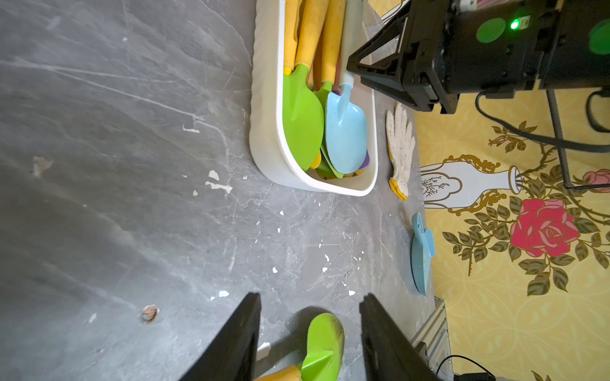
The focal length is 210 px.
**Question:** Distance between end-effector fingertips and the shovel located at (346, 118)? Answer in cm. Leave out the unit.
**Answer:** 22.0

**Question:** Distance between end-effector fingertips and the white storage box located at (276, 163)? Answer in cm. Leave out the unit.
**Answer:** 11.2

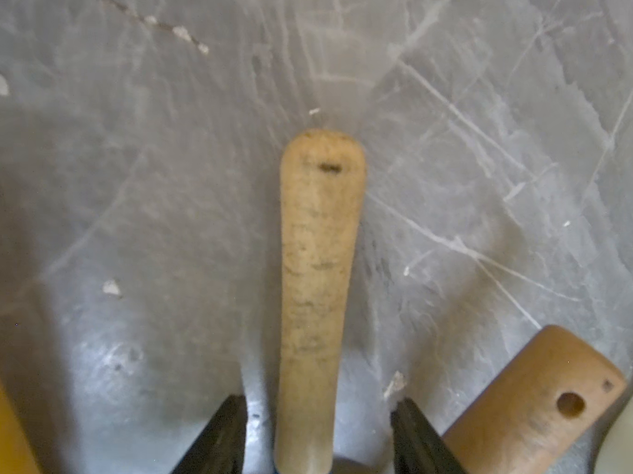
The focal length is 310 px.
**Question:** Distance between end-effector fingertips and the wooden handle located at (557, 385)? Answer in cm. Leave out the unit.
**Answer:** 7.2

